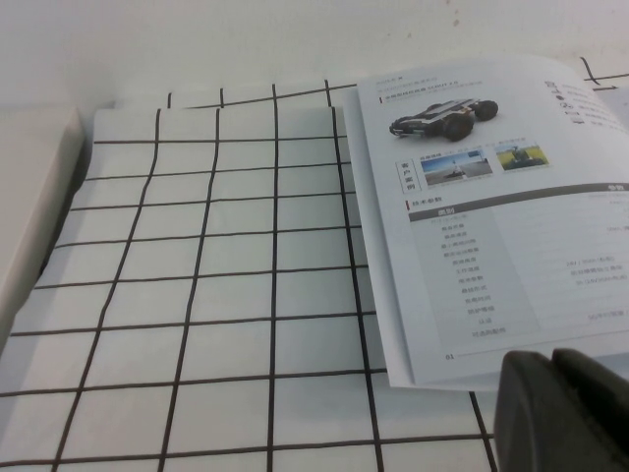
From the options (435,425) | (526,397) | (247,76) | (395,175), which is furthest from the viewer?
(247,76)

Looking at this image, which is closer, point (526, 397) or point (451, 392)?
point (526, 397)

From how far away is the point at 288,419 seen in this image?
289mm

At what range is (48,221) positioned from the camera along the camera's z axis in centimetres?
44.1

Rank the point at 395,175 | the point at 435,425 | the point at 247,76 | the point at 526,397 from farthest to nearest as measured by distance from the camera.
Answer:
the point at 247,76 > the point at 395,175 > the point at 435,425 > the point at 526,397

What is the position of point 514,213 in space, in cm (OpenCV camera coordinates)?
(11.8, -1.8, 34.5)

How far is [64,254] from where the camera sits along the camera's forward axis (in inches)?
15.79

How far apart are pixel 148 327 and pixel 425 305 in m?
0.16

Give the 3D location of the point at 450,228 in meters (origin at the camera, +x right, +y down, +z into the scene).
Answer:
(0.081, -0.009, 0.344)

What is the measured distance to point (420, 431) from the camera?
278 millimetres

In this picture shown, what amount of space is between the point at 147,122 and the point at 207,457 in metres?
0.34

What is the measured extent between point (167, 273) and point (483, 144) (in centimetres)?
22.3

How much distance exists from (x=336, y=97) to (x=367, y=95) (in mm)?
76

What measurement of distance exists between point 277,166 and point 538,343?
0.25 meters

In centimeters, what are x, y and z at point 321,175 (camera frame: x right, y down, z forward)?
(0.9, -5.3, 45.5)

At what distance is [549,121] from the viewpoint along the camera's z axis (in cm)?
40.8

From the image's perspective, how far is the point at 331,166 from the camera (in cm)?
46.5

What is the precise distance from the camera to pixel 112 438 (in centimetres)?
28.7

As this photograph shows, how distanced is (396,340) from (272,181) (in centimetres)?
18.7

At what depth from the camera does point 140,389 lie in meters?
0.31

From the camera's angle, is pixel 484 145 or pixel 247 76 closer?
pixel 484 145

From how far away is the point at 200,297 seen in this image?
14.19 inches

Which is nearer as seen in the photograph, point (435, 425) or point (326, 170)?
point (435, 425)
